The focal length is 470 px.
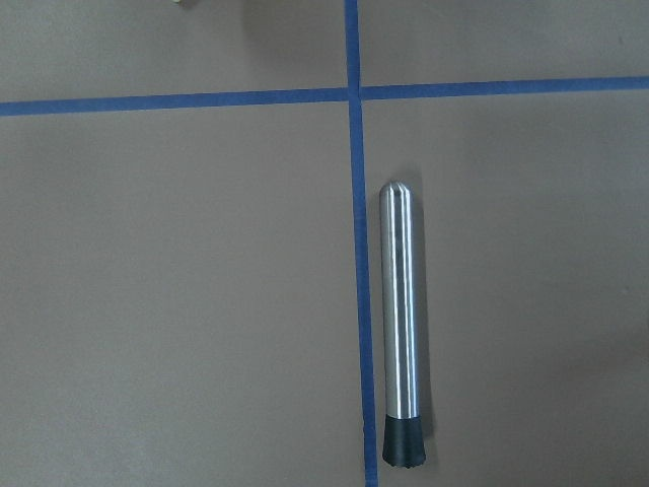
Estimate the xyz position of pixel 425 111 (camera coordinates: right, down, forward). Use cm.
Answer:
(7.6, -10.3, 35.8)

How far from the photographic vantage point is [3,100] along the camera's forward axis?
350mm

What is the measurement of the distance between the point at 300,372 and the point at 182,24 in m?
0.278

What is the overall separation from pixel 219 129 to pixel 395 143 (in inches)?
5.27

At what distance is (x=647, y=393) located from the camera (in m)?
0.373

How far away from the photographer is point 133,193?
35.6cm

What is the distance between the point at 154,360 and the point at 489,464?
0.275m

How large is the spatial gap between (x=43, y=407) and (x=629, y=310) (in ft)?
1.516

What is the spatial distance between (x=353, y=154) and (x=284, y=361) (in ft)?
0.550

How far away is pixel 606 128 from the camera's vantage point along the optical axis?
36.2 cm

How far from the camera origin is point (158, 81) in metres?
0.352

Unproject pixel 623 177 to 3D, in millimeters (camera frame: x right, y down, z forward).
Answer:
(231, -54, 364)

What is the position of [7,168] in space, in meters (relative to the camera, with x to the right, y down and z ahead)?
(-0.238, -0.058, 0.353)

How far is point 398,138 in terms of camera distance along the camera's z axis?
14.13 inches

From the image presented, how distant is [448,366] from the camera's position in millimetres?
369

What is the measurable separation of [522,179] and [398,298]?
134mm

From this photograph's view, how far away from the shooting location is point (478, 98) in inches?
14.13

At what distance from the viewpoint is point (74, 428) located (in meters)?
0.363
